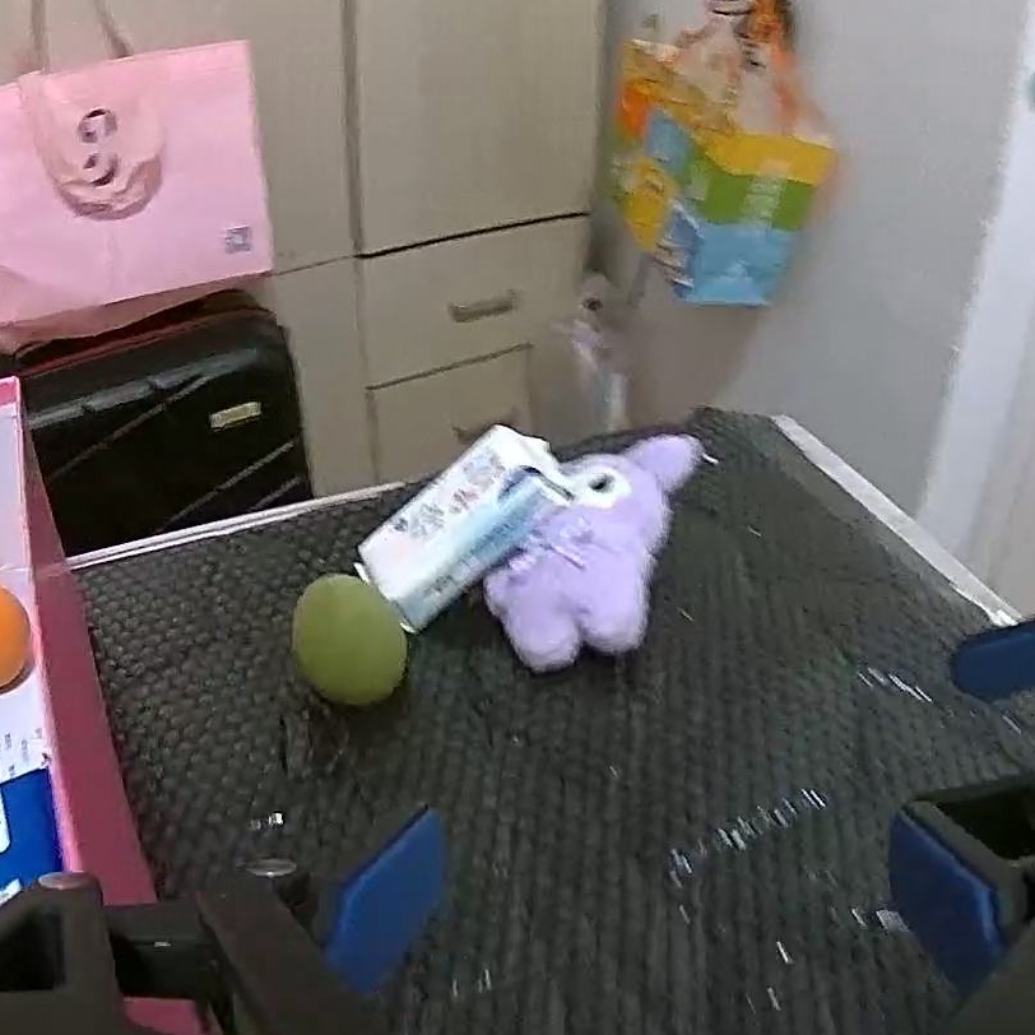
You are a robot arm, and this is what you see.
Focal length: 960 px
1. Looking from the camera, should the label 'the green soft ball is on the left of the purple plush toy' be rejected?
no
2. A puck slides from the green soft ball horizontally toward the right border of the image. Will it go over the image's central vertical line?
yes
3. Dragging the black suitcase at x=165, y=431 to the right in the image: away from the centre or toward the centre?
toward the centre
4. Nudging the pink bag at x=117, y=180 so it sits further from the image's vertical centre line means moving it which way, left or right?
left
